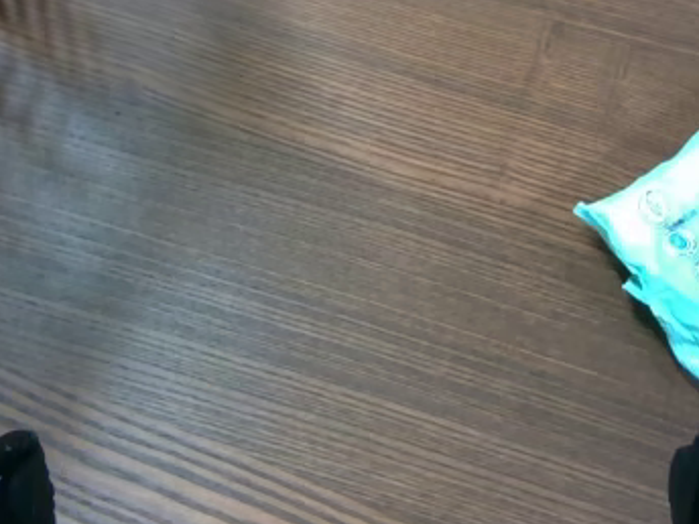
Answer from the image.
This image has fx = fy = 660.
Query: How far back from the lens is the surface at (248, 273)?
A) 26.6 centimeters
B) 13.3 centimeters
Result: A
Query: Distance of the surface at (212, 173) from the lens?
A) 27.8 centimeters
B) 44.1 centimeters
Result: A
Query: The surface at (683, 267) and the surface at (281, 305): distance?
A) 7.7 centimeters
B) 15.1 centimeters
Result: B
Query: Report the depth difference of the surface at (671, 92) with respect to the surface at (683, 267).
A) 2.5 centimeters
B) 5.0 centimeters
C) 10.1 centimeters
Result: B
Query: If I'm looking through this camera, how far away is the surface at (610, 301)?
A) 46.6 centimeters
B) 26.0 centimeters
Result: B
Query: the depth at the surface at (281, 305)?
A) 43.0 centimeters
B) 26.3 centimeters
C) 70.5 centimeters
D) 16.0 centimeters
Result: B
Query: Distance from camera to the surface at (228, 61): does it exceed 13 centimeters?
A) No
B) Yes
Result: B
